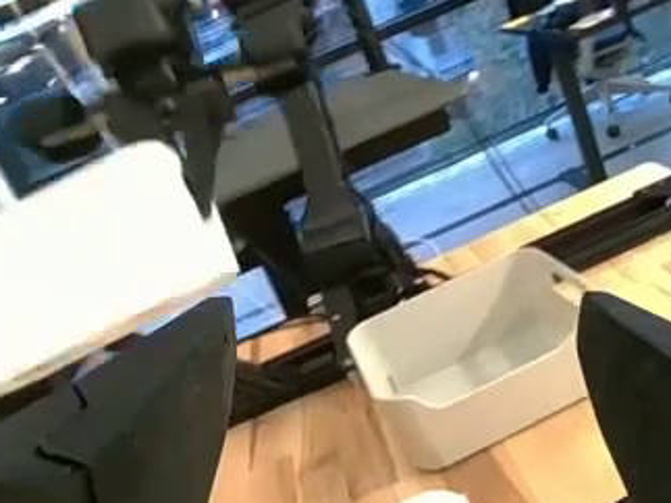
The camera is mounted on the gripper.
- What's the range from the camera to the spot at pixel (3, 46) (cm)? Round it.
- 346 centimetres
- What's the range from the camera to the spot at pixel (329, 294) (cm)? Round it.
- 70 centimetres
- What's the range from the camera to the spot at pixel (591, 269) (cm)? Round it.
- 72 centimetres
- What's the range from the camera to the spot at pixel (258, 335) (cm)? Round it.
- 90 centimetres
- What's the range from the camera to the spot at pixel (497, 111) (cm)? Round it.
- 368 centimetres
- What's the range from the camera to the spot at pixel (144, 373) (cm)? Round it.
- 8 centimetres
